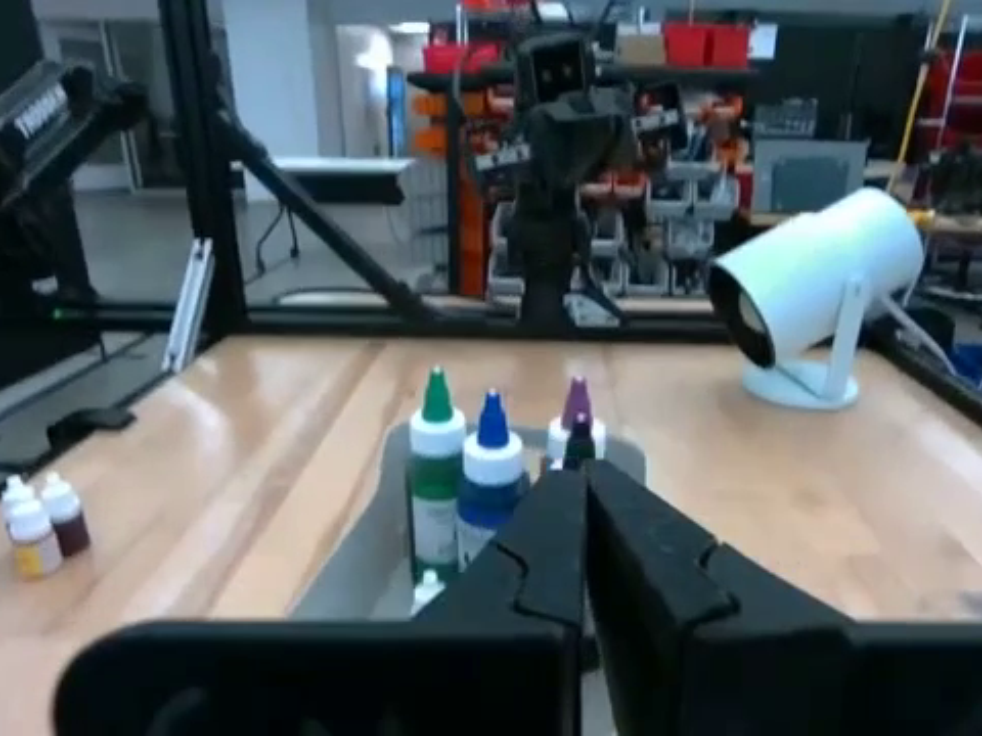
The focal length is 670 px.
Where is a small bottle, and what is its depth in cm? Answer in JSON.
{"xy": [37, 555], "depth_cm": 35.7}
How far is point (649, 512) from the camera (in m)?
0.084
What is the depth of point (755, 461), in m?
0.489
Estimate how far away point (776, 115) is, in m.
3.504
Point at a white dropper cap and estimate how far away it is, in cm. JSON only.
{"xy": [60, 499], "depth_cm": 36.9}
